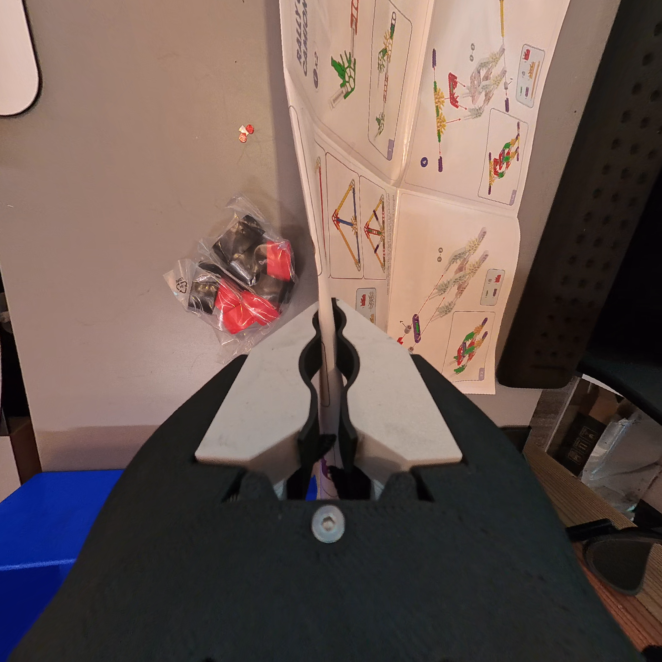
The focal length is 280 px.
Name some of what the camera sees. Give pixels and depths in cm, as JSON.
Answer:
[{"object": "black perforated panel", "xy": [602, 215], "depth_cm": 28.4}, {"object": "large folded instruction sheet", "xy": [429, 142], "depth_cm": 24.9}, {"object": "grey table", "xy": [126, 179], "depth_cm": 22.2}, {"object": "small red scrap", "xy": [246, 133], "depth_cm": 22.7}, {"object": "blue bin", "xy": [42, 519], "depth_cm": 23.2}]

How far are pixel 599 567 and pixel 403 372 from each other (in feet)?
1.741

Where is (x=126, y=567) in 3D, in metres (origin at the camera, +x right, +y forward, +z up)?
(-0.033, 0.044, -0.038)

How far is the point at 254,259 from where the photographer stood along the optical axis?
8.63 inches

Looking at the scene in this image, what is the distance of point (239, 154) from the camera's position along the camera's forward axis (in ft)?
0.757

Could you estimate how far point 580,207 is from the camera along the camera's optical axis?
27.8 cm

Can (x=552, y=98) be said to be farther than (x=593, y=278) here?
No

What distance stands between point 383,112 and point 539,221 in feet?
0.674

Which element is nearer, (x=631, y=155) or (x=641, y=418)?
(x=631, y=155)

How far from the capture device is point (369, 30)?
191 mm

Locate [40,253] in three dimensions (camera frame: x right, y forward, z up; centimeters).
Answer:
(-23.8, 22.7, 6.3)

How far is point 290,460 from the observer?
7.0 cm

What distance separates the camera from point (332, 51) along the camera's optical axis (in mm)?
164

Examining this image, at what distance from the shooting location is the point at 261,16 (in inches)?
8.12

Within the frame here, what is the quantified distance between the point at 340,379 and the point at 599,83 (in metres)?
0.375

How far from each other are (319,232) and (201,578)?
4.33 inches

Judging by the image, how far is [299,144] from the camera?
0.360 feet
